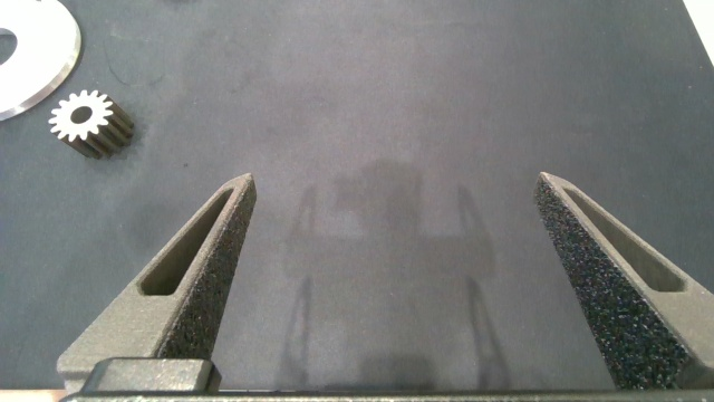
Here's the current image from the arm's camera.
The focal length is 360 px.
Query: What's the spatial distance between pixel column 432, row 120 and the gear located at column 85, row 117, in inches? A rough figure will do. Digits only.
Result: 10
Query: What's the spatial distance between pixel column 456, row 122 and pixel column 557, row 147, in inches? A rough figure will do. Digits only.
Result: 3
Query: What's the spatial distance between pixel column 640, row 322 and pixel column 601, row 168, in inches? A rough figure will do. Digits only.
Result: 9
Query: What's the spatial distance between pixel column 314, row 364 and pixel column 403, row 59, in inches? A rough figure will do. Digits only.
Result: 9
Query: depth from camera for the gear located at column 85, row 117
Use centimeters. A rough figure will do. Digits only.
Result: 25
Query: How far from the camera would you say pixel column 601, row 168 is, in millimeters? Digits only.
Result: 258
